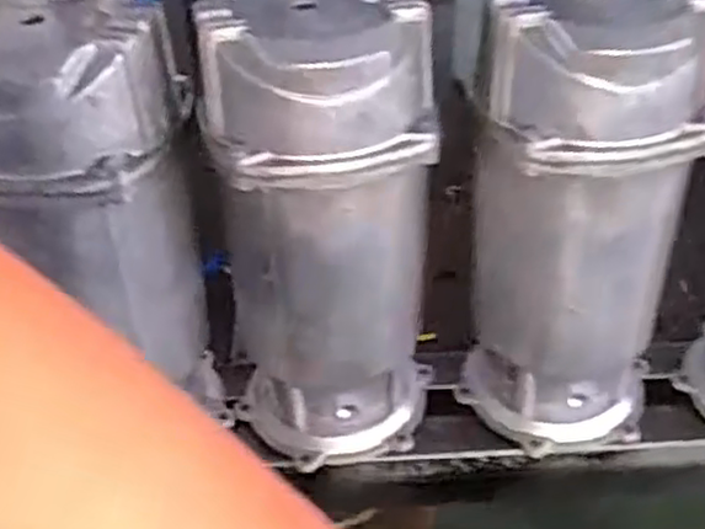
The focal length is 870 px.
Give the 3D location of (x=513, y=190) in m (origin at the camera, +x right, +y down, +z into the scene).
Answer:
(0.089, -0.041, 0.479)

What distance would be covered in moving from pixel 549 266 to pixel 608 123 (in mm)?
101

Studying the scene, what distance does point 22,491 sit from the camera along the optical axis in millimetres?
275

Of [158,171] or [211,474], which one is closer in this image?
[211,474]

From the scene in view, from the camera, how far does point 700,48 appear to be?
0.45 meters

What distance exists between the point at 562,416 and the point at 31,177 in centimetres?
37.4

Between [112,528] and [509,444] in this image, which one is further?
[509,444]

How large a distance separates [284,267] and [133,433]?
0.702ft

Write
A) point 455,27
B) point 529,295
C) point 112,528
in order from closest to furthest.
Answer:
point 112,528 < point 529,295 < point 455,27

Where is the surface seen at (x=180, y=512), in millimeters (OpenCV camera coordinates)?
(-56, 81, 287)

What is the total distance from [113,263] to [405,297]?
0.557ft

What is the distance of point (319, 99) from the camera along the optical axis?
1.423 ft

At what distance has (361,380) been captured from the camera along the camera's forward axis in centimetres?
57.0

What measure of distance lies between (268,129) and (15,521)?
233 mm

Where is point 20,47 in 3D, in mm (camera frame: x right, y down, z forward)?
(-166, -109, 439)

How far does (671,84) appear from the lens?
442 millimetres

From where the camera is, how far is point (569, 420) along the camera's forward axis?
597 millimetres

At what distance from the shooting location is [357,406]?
1.924 ft

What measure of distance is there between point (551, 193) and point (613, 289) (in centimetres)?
8.4

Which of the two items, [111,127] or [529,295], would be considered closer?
[111,127]

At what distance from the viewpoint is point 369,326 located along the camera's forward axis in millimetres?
512

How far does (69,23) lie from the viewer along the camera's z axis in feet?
1.48

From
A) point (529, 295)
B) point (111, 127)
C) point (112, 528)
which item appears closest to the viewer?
point (112, 528)
